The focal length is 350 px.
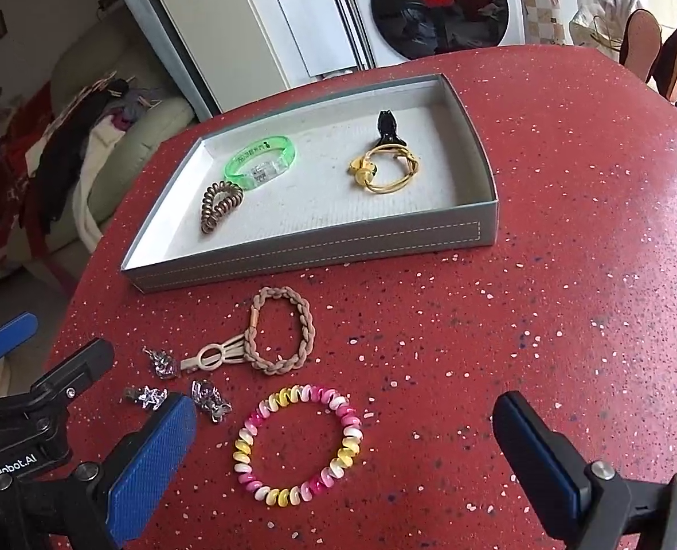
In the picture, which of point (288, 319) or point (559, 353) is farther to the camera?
point (288, 319)

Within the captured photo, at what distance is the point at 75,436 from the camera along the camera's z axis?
213 mm

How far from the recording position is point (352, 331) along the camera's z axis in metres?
0.198

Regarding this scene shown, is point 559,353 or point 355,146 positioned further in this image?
point 355,146

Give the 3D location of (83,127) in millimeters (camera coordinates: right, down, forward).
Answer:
(-881, -528, 908)

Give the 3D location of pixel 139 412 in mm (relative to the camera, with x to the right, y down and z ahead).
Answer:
(-142, 95, 207)

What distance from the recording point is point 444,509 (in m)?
0.125

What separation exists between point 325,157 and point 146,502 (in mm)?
300

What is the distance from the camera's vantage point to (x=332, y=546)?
128 millimetres

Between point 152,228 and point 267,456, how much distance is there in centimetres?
23.7

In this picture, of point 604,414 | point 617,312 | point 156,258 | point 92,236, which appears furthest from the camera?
point 92,236

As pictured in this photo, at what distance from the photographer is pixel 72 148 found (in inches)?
35.06

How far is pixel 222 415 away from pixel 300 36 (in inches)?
53.70

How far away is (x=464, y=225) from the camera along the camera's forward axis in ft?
0.628

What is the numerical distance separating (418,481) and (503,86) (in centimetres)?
39.0

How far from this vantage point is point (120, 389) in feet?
0.742

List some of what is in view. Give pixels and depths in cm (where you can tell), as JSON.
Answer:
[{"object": "braided hair tie", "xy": [284, 330]}, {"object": "slim clip", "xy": [212, 357], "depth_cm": 21.2}, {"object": "table", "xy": [611, 304], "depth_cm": 15.4}, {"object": "spiral bracelet", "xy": [298, 452]}]

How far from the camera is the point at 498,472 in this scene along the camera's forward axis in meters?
0.128
